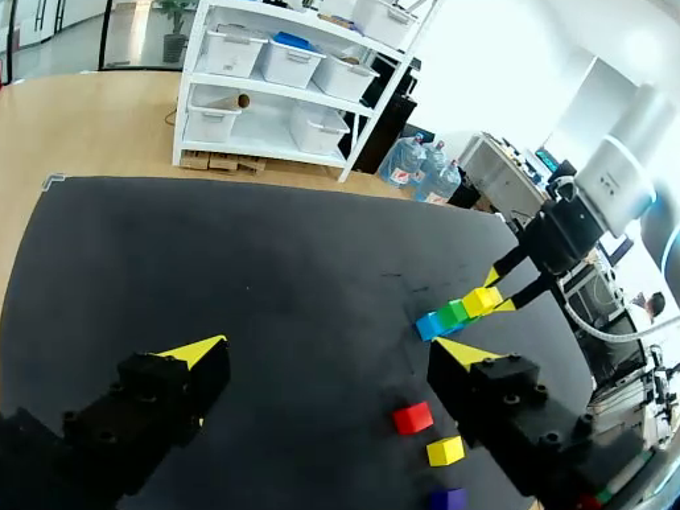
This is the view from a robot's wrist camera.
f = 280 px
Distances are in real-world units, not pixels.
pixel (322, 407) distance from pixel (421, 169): 82.5 in
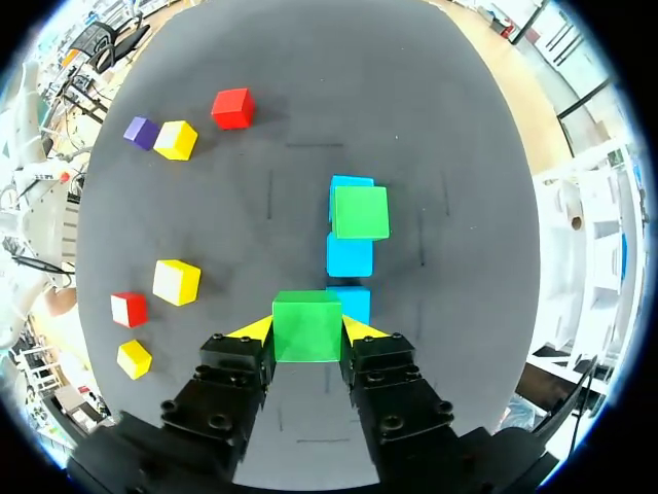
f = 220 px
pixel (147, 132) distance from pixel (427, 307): 13.4 in
